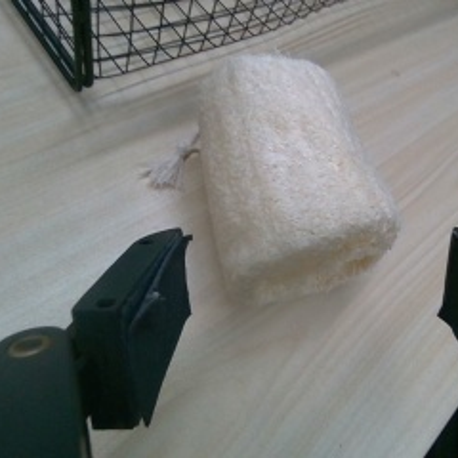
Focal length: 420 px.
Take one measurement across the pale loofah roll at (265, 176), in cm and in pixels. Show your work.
True span ≈ 5.4 cm
Edge pixels: (207, 191), (362, 153)
Apparent span = √((362 − 207)² + (191 − 153)²) = 160 px
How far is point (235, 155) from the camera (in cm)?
13.5
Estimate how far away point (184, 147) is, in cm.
18.7
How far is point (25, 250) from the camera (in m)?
0.146
